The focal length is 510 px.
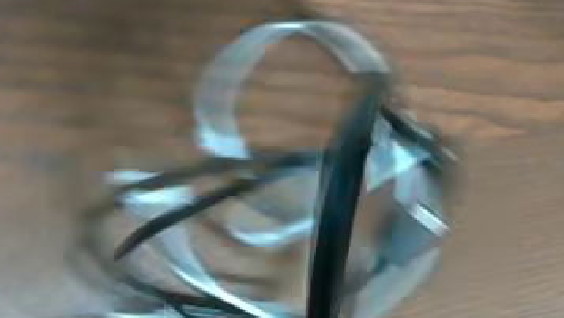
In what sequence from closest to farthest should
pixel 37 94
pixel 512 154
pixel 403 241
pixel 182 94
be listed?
pixel 37 94
pixel 182 94
pixel 403 241
pixel 512 154

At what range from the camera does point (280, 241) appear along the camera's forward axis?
0.873ft

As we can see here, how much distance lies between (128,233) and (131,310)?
36mm

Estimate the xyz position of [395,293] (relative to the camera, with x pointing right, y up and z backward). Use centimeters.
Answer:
(6.5, -7.7, -28.6)

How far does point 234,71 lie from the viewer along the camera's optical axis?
26.5cm

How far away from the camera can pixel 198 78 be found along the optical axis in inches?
10.17

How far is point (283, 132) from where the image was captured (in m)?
0.271

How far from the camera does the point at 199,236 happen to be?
0.253m

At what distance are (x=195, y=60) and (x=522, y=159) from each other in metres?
0.214

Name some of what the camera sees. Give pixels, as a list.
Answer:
- white cable (233,94)
- black cable (338,203)

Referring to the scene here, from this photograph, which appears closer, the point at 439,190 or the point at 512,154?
the point at 439,190

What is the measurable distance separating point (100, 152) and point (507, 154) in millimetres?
241

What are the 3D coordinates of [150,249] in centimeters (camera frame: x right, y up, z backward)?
(-6.1, -4.2, -24.5)

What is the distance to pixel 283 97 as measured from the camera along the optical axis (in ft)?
0.894

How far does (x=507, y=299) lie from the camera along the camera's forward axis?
31.3 centimetres

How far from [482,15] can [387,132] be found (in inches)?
4.18

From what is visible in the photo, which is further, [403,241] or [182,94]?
[403,241]

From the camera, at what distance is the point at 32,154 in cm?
23.2
